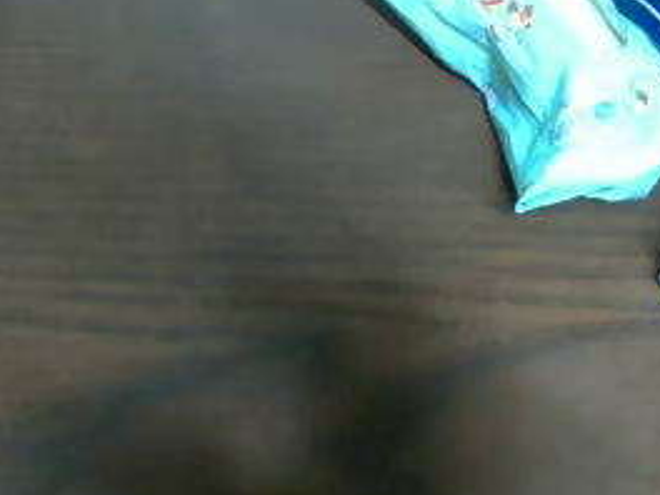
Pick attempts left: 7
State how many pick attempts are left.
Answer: 7 attempts
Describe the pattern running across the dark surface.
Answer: Streaky wood grain
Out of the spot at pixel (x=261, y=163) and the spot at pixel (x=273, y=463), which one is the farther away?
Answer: the spot at pixel (x=261, y=163)
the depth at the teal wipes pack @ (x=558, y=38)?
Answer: 25.6 cm
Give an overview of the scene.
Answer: A dark brown surface with a wood-like look fills most of the view. A crinkled, shiny light blue plastic package lies at the upper right, cut off by the edge of the frame. The rest of the surface is mostly empty, with soft shadows toward the bottom.
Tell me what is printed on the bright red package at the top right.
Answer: The package there is light blue, not red.
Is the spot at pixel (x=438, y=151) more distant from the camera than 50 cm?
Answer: no
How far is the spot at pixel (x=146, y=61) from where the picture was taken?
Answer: 28.1 cm
